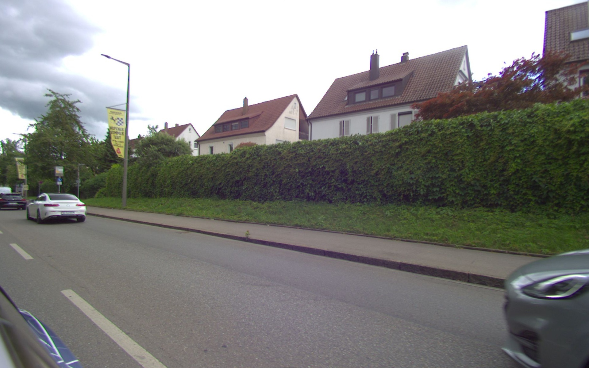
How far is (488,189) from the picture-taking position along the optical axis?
9.28 meters

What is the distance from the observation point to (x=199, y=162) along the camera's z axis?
66.9 ft

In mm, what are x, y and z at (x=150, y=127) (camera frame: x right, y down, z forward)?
(-14618, -5648, 32013)

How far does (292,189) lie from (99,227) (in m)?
8.61

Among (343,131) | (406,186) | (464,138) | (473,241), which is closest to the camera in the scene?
(473,241)

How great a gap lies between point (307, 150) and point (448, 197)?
6245 millimetres

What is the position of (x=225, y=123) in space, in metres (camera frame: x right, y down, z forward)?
(-7.81, -7.05, 37.29)

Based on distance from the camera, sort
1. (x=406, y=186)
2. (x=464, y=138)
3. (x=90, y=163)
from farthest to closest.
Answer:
(x=90, y=163) → (x=406, y=186) → (x=464, y=138)

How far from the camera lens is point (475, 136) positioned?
31.2 feet

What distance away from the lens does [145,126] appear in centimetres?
3181

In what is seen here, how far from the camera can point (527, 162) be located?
8.46m

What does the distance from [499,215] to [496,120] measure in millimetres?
2826

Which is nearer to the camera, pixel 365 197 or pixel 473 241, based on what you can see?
pixel 473 241

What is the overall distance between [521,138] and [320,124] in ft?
63.6

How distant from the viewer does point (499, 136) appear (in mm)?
9061

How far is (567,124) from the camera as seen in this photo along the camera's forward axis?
309 inches

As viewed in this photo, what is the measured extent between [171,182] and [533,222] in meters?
20.6

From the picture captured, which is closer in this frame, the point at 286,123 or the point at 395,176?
the point at 395,176

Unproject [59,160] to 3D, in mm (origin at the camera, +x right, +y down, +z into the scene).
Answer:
(-30174, -2904, 40037)

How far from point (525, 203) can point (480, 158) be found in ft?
5.67

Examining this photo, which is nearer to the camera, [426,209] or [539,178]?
[539,178]

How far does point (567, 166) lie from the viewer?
25.8 ft

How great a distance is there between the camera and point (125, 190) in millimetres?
23516
